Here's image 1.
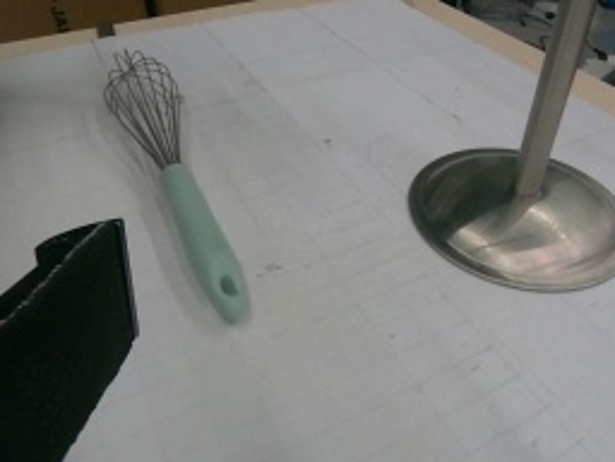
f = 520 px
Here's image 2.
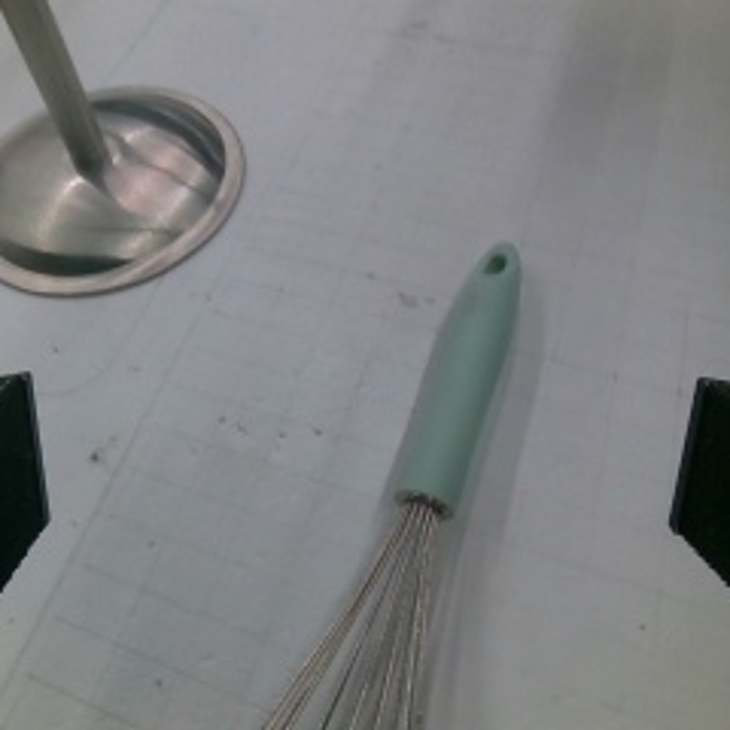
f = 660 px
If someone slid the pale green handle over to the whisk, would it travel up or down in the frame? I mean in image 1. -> Up.
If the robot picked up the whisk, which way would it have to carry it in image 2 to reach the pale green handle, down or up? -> Up.
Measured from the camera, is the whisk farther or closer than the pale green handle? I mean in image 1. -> Farther.
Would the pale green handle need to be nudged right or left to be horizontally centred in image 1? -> Right.
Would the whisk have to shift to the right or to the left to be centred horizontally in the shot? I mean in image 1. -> Right.
